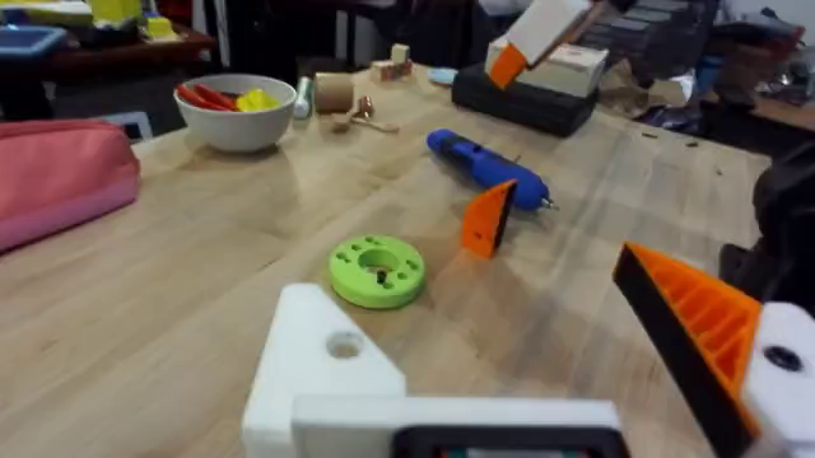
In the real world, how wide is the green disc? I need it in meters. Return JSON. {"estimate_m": 0.083}
